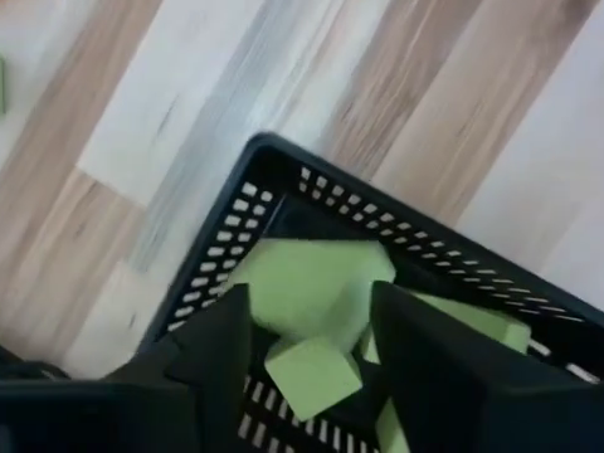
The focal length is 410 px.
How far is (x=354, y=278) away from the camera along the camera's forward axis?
0.527 feet

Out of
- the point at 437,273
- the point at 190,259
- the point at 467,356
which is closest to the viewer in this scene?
the point at 467,356

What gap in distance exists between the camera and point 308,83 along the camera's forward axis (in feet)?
0.639

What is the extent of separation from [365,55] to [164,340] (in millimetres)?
167

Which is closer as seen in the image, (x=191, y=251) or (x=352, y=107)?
(x=191, y=251)

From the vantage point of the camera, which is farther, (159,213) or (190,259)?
(159,213)

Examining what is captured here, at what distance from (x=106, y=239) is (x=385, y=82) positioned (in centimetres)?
15.7

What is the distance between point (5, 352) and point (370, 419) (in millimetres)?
190

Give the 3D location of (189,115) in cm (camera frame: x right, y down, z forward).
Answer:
(-5.5, -5.5, 19.7)

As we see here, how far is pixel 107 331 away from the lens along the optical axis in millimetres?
202

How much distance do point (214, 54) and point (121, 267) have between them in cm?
11.5

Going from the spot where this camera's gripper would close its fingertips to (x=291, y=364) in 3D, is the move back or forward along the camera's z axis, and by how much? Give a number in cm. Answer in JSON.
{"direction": "forward", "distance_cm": 5.8}

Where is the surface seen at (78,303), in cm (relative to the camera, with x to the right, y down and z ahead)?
(-11.6, 4.0, 20.2)

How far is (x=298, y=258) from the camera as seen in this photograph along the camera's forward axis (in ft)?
0.533

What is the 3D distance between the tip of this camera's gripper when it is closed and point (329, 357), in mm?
68

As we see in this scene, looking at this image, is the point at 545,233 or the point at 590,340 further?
the point at 545,233

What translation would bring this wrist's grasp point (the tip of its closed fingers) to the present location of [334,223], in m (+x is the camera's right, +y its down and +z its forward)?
(0.013, -0.022, 0.086)

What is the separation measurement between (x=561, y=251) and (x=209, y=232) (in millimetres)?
162

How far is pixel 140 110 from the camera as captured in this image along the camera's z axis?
0.646 feet

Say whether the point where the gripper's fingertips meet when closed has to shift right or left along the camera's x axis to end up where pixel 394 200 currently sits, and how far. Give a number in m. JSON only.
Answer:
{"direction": "right", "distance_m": 0.029}

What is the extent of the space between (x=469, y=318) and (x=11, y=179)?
22.7cm

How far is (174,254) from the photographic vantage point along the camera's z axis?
0.200 m

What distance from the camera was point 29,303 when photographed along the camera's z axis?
0.203 m

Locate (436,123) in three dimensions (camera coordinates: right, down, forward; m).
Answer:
(0.062, -0.048, 0.195)

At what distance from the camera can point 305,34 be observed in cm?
19.4

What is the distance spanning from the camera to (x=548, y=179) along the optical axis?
0.195 m

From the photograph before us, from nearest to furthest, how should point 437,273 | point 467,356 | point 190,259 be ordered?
1. point 467,356
2. point 190,259
3. point 437,273
